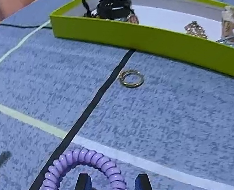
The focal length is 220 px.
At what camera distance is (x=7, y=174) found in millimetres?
133

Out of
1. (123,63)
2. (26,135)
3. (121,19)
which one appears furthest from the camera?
(121,19)

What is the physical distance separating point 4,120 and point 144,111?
0.405 ft

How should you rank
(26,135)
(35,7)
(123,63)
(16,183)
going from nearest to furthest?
(16,183) → (26,135) → (123,63) → (35,7)

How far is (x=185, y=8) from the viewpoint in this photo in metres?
0.317

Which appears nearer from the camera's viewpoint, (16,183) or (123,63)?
(16,183)

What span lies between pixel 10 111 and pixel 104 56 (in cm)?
11.4

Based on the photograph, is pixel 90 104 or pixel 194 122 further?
pixel 90 104

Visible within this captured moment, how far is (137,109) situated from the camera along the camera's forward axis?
0.567 ft

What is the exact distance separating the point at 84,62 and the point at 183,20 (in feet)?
0.561

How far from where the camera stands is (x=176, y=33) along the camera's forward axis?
7.96 inches

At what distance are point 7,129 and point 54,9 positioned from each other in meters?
0.287

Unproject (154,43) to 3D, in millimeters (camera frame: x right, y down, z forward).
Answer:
(39, -56, 222)

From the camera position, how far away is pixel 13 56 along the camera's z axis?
10.18 inches

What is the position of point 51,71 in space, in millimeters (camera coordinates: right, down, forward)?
(-70, -27, 222)

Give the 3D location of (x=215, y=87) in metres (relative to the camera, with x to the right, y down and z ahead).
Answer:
(0.093, -0.009, 0.189)

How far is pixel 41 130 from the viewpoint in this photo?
0.163 metres

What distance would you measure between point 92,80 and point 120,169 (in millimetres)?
97

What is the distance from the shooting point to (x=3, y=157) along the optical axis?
145 mm

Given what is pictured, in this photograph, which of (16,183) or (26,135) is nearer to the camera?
(16,183)

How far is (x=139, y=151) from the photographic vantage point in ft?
0.473

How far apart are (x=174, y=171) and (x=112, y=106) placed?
0.242ft

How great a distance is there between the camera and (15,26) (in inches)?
13.24
